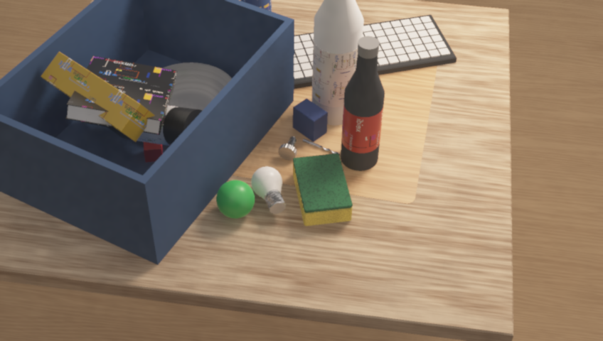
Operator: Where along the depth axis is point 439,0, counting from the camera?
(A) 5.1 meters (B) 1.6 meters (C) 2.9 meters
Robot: C
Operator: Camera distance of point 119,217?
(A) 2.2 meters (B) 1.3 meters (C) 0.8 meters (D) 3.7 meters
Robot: B
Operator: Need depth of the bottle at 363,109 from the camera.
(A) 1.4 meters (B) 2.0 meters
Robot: A
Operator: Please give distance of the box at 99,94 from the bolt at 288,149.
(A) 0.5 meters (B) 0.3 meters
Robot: B
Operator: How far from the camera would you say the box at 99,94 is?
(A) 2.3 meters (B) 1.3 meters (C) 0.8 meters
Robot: B
